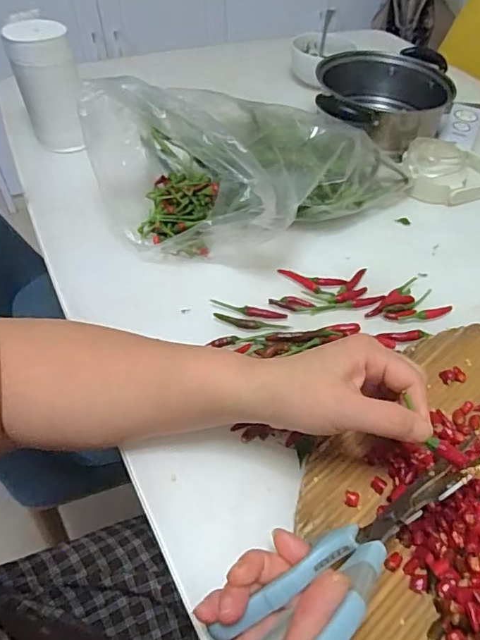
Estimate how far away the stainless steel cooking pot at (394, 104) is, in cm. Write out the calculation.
Endpoints: (316, 102), (454, 102)
Real span ≈ 20.2 cm
Span in pixels = 454 - 316 = 138 px
Focal length ≈ 500 px
Depth = focal length * real span / span in pixels = 500 * 20.2 / 138 = 73.2 cm
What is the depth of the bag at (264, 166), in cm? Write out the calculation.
Endpoints: (81, 127), (408, 185)
Real span ≈ 37.1 cm
Span in pixels = sqrt((408 - 81)^2 + (185 - 127)^2) = 332 px
Depth = focal length * real span / span in pixels = 500 * 37.1 / 332 = 55.9 cm
